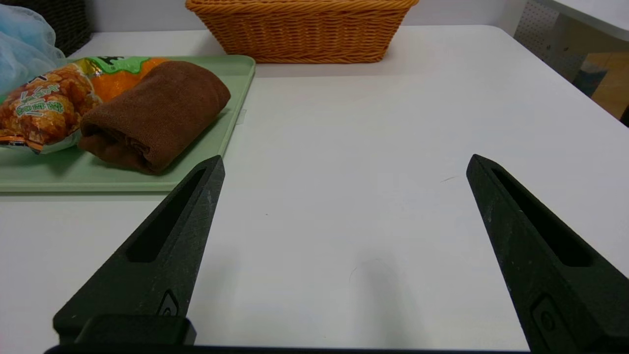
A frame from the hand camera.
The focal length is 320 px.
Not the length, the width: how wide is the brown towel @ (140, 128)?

67mm

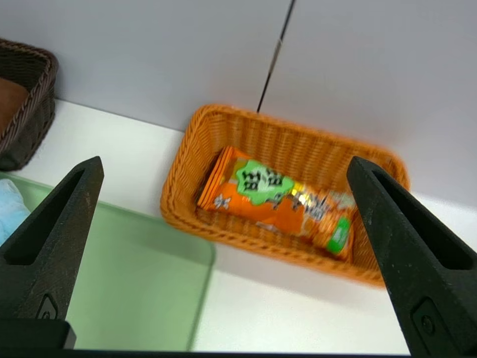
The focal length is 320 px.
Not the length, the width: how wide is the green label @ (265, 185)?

68mm

